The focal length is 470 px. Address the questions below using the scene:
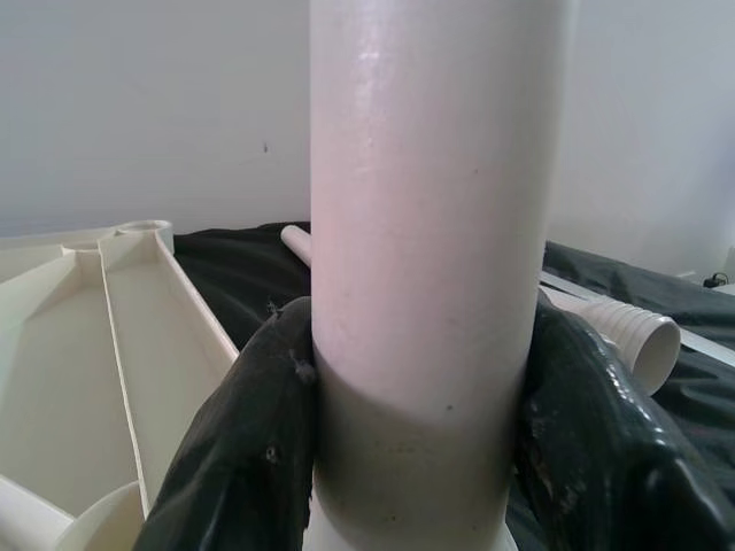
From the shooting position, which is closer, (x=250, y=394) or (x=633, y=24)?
(x=250, y=394)

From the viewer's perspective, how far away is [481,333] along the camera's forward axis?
6.3 centimetres

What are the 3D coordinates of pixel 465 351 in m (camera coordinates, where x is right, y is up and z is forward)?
(0.013, -0.011, 0.063)

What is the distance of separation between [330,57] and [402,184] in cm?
2.1

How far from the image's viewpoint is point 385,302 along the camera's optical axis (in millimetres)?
63

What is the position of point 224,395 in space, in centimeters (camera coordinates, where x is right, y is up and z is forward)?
(-2.0, -1.7, 6.4)

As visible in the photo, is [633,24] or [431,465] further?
[633,24]

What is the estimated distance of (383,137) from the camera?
0.060 metres

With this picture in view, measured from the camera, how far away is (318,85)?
6.7 cm

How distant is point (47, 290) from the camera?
36.9 cm

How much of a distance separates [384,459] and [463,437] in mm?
12

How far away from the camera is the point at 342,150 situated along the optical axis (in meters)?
0.064

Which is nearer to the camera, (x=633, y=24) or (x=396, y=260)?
(x=396, y=260)

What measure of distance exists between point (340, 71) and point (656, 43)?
0.971 meters

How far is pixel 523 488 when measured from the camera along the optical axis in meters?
0.072

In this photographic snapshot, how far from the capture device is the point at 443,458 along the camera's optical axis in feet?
0.224

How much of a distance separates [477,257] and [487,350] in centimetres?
1.3

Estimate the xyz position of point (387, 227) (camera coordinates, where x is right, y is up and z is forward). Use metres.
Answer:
(0.002, 0.006, 0.061)

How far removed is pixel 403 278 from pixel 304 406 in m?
0.024

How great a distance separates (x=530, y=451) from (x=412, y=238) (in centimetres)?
3.6

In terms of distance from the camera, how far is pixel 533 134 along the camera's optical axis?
0.199ft
